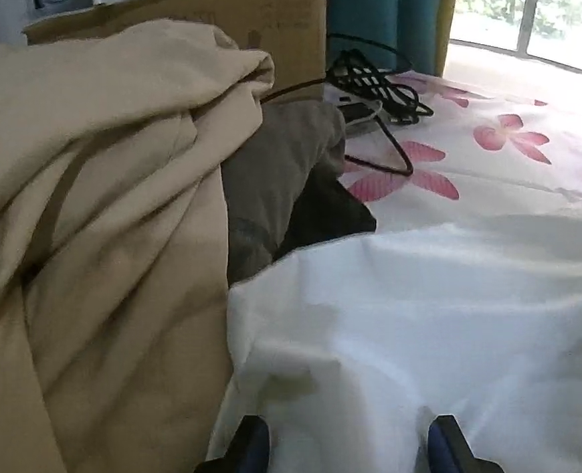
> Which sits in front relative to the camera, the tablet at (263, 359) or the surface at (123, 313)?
I can't see the tablet here.
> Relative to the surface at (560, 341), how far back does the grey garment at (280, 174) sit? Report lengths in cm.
6.7 centimetres
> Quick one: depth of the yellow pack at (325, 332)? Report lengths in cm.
No yellow pack in view, so I can't say.
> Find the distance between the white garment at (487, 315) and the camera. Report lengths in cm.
12.8 centimetres
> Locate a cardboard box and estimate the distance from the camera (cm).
(280, 19), 30.5 centimetres
